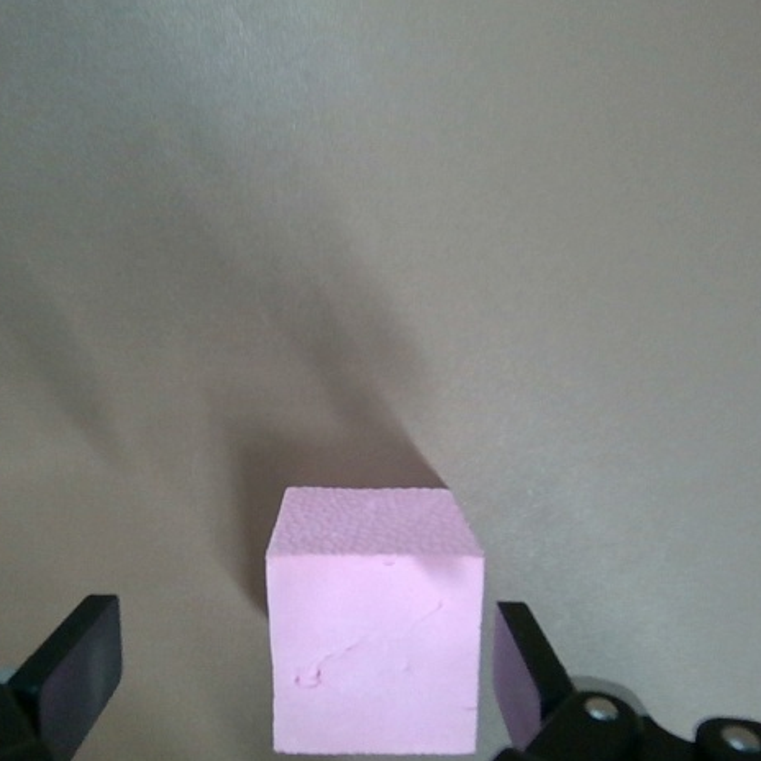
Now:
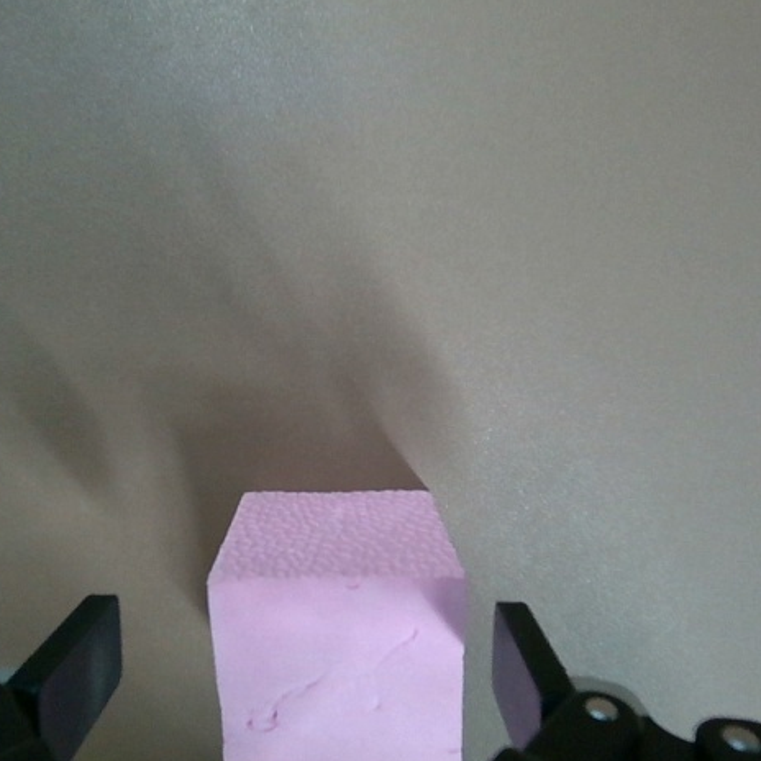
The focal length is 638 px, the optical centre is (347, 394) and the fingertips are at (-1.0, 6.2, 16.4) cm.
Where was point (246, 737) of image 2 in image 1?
[294, 692]
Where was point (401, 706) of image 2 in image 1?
[426, 668]
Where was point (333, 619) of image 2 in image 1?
[370, 591]
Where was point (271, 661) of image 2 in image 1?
[317, 627]
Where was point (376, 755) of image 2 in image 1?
[404, 711]
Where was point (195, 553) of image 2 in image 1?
[244, 540]
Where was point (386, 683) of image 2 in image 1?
[414, 647]
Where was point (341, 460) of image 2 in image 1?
[372, 460]
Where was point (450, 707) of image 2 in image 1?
[468, 669]
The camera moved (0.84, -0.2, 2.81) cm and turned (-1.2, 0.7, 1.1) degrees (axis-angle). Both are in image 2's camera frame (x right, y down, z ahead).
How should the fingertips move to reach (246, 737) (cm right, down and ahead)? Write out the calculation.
Match in image 1: (294, 692)
Lens distortion: small
Corrected for the turn = (294, 692) rotated by (1.2, -0.7, -1.1) degrees = (292, 677)
Parallax in y = 677 - 737 = -60 px
Pixels from centre = 677 - 394 = 283 px
Depth = (focal length * move down - pixels from centre * move ahead) / parallax = (638 * (-0.2) - 283 * 2.81) / (-60) = (-127.6 - 795.23) / (-60) = -922.83 / (-60) = 15.4 cm
Right of the camera = (x - centre x) * depth / focal length = (246 - 347) * 15.4 / 638 = -2.4 cm
Down from the camera = (y - centre y) * depth / focal length = (737 - 394) * 15.4 / 638 = 8.3 cm
From the fingertips = (right, down, depth) - fingertips = (-2.4, 8.3, 15.4) - (-1.0, 6.2, 16.4) = (-1.4, 2.1, -1.0) cm
Is that point where the fingertips would close? no
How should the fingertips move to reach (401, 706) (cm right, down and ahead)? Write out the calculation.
Match in image 1: (426, 668)
Lens distortion: small
Corrected for the turn = (426, 668) rotated by (1.2, -0.7, -1.1) degrees = (423, 650)
Parallax in y = 650 - 706 = -56 px
Pixels from centre = 650 - 394 = 256 px
Depth = (focal length * move down - pixels from centre * move ahead) / parallax = (638 * (-0.2) - 256 * 2.81) / (-56) = (-127.6 - 719.36) / (-56) = -846.96 / (-56) = 15.1 cm
Right of the camera = (x - centre x) * depth / focal length = (401 - 347) * 15.1 / 638 = 1.3 cm
Down from the camera = (y - centre y) * depth / focal length = (706 - 394) * 15.1 / 638 = 7.4 cm
From the fingertips = (right, down, depth) - fingertips = (1.3, 7.4, 15.1) - (-1.0, 6.2, 16.4) = (2.3, 1.2, -1.3) cm
Is that point where the fingertips would close? maybe
